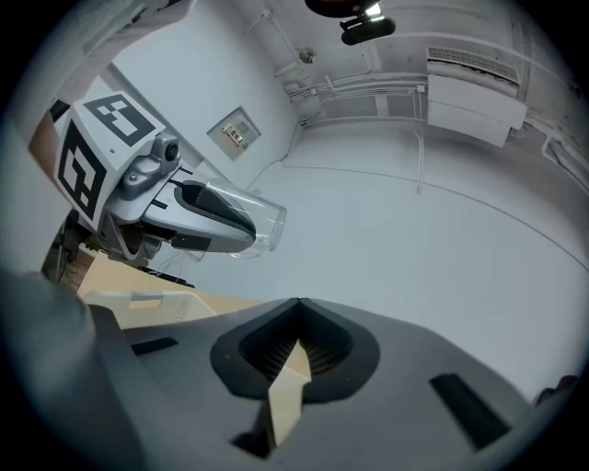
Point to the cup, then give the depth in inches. 262,225, 6 inches
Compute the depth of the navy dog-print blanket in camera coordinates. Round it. There isn't a navy dog-print blanket in this view.
